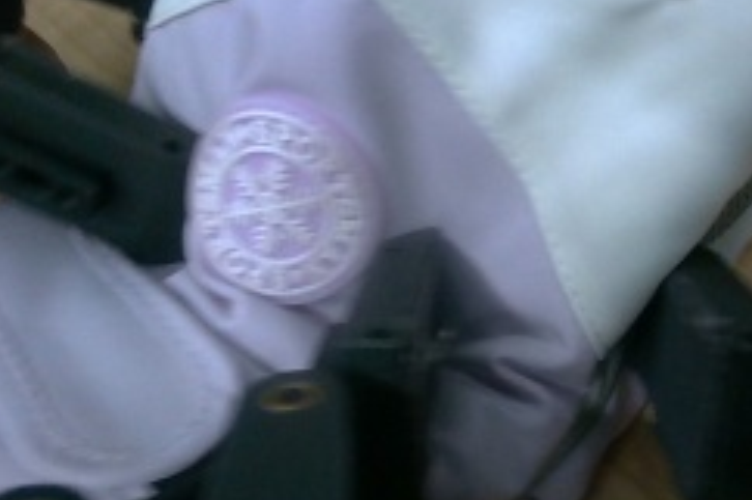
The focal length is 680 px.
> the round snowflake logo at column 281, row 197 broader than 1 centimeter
Yes.
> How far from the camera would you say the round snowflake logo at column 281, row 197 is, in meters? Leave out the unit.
0.095
